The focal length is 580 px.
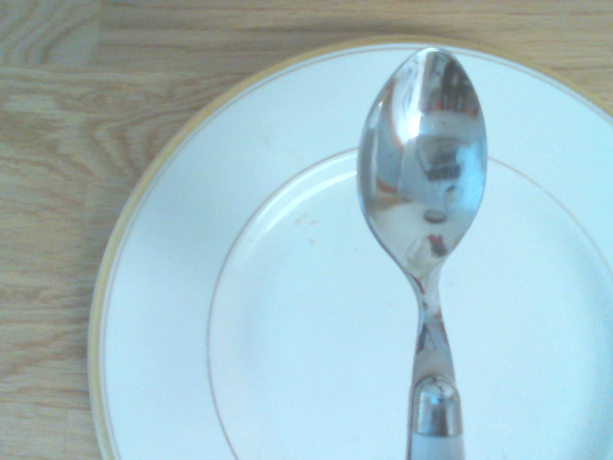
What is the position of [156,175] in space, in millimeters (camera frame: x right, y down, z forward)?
(-61, -20, 237)

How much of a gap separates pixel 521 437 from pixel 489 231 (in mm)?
83

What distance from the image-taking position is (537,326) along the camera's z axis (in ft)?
0.791

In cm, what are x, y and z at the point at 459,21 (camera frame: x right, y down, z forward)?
(6.8, -9.1, 26.1)

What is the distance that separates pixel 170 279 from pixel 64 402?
0.067m

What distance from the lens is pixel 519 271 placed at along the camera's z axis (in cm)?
24.4

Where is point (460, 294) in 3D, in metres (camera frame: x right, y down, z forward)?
(0.064, 0.029, 0.244)

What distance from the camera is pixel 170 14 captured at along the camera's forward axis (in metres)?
0.259

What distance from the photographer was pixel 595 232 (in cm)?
24.3

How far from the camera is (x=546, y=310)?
242mm

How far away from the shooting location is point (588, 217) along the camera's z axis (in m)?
0.243

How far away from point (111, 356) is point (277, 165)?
0.326ft

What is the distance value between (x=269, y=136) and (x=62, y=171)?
0.090m

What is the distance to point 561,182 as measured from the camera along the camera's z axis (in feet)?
0.806

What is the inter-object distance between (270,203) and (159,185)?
0.046 metres

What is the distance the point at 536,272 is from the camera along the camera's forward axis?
0.801ft

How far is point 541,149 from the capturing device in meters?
0.246

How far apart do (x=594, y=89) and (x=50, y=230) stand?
0.243 meters
